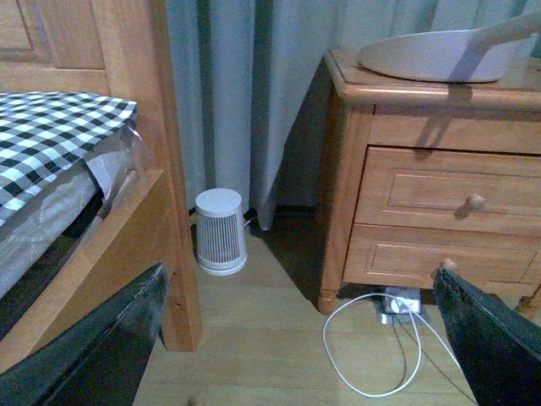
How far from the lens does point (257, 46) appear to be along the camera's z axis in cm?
81.2

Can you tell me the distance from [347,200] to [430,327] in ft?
1.278

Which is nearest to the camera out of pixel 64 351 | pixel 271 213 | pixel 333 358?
pixel 64 351

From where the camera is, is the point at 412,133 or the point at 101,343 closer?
the point at 101,343

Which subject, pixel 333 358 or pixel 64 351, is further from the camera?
pixel 333 358

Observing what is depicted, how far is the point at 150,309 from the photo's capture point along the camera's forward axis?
0.088m

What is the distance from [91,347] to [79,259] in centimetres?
26.0

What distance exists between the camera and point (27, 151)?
275 mm

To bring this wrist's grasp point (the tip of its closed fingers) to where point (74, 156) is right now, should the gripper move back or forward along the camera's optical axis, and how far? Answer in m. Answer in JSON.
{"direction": "forward", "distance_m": 0.207}

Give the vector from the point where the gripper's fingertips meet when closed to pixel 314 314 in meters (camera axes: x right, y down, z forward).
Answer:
(0.093, 0.223, 0.671)

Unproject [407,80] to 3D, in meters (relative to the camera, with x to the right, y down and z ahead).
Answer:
(0.207, -0.191, 0.506)

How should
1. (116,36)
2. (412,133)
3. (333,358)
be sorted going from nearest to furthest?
(116,36)
(412,133)
(333,358)

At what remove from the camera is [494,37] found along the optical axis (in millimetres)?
427

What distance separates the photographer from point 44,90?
40.9 cm

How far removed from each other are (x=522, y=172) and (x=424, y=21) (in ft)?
1.398

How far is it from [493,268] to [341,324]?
0.325 m

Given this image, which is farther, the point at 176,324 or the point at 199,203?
the point at 199,203

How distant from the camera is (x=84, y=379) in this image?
6.4 cm

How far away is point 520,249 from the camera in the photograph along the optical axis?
0.606 meters

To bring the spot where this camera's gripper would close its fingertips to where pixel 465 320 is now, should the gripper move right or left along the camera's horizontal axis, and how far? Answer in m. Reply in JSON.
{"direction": "right", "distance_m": 0.041}

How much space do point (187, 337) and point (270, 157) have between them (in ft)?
1.650

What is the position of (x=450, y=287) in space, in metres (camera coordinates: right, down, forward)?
(0.050, 0.022, 0.094)

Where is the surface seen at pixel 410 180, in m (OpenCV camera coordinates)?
(0.231, -0.044, 0.555)

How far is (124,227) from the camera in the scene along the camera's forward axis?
1.126 feet

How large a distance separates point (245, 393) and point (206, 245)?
34.8 centimetres

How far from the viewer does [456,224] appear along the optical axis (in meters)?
0.589

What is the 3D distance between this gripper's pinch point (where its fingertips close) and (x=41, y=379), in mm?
66
